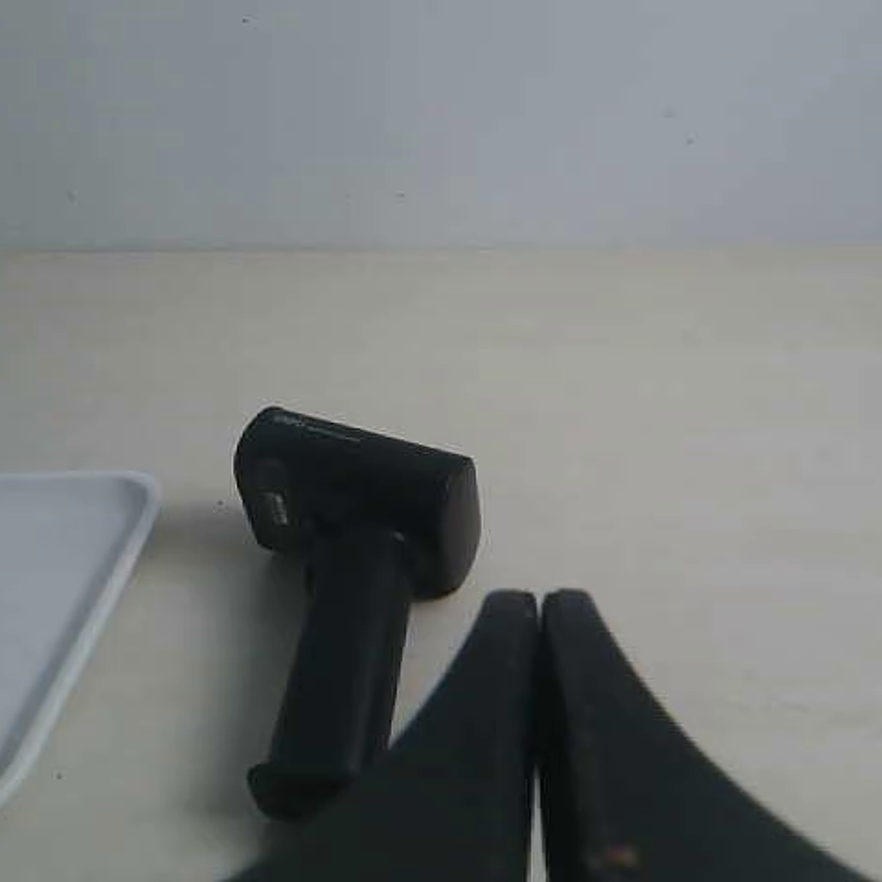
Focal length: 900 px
Query: My fingers vs the tray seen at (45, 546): how far apart, left to right?
Result: 0.214 m to the left, more or less.
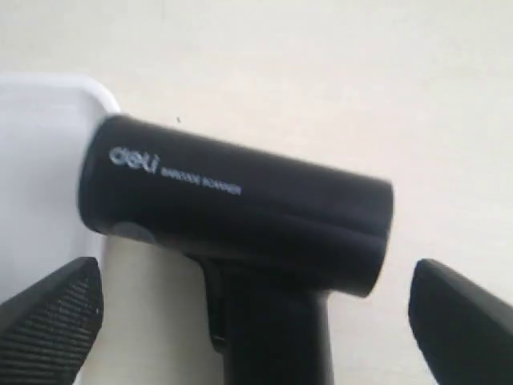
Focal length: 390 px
Query: My fingers vs the black barcode scanner: how far apart, left to right?
Result: 0.007 m to the right, more or less.
